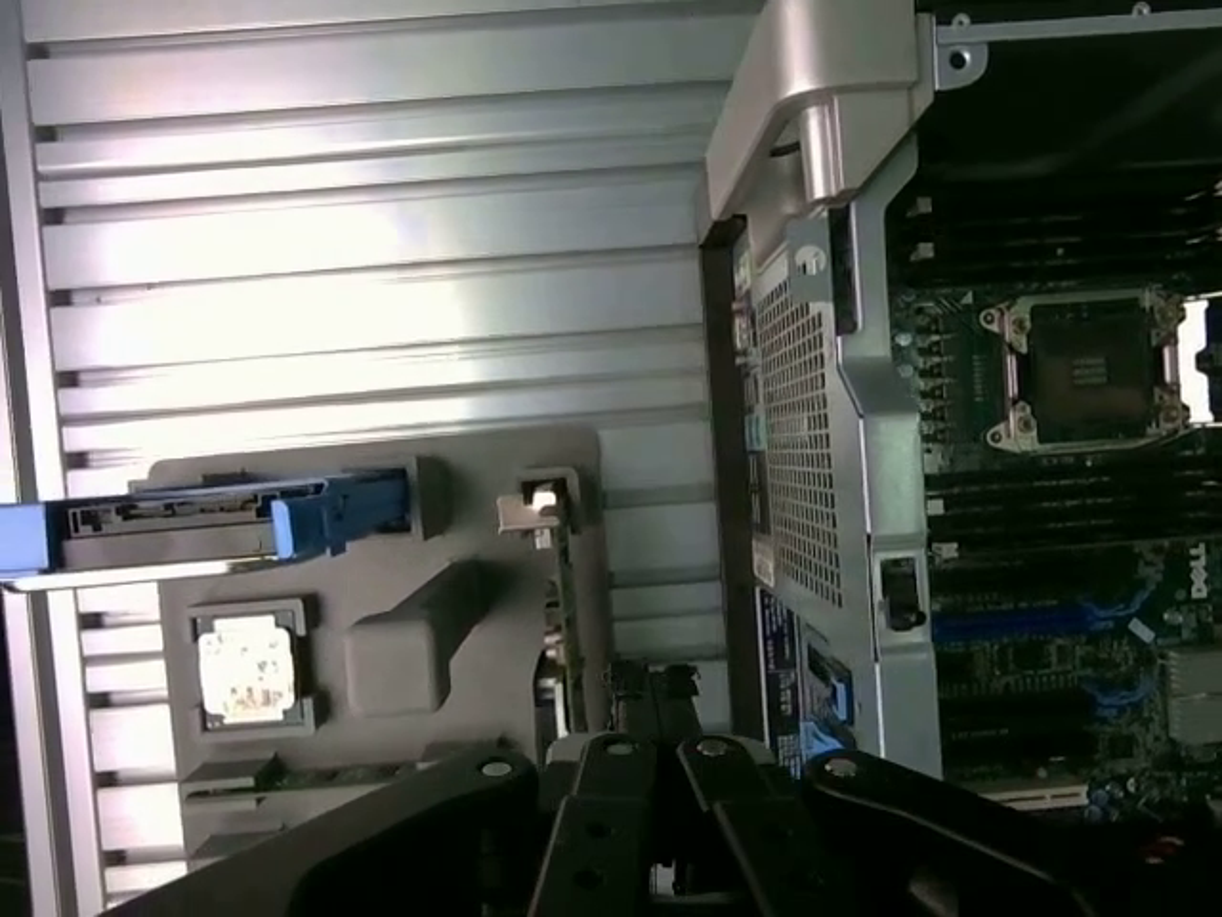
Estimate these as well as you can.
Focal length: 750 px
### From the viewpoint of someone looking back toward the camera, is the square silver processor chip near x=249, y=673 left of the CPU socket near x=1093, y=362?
no

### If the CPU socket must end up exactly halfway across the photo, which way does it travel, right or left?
left

